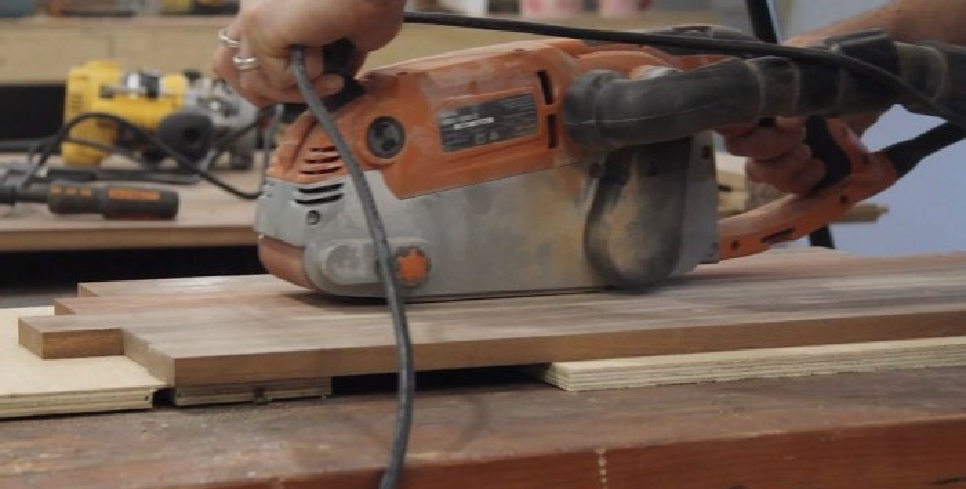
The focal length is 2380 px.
Tell me the distance between the camera and the screwdriver handle. Give it in feet.
=> Close to 7.5 ft.
Tell me the distance between the camera and the white label on tool near (487, 122). Give it in feet.
=> Close to 5.5 ft.
Tell me the distance between the camera and the yellow power tool near (152, 112). Give it in feet.
=> Close to 9.5 ft.
Please tell me how long the white label on tool near (487, 122) is. Give it in feet.
=> Maybe 0.2 ft.
How much is the width of the screwdriver handle (feet)?
=> Something like 0.1 ft.
Before I go further, how long is the screwdriver handle (feet)?
=> Roughly 0.4 ft at its longest.
